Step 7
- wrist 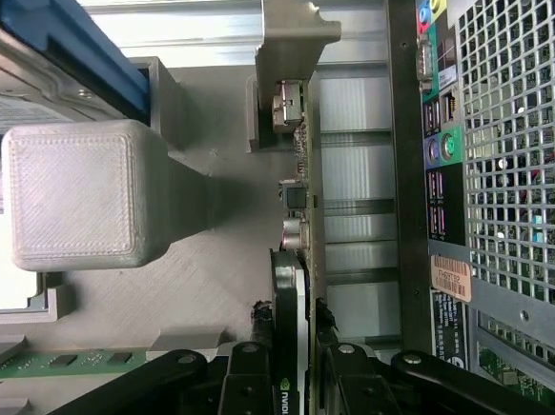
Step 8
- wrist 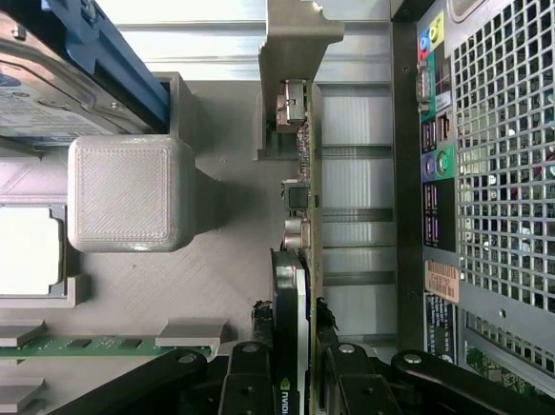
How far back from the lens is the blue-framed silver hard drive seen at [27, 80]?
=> 11.5 centimetres
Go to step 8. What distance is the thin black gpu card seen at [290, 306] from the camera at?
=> 12.9 centimetres
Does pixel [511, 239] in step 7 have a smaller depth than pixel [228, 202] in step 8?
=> yes
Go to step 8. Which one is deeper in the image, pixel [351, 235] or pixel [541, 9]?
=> pixel [351, 235]
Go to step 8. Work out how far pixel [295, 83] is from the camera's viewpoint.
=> 13.8 centimetres
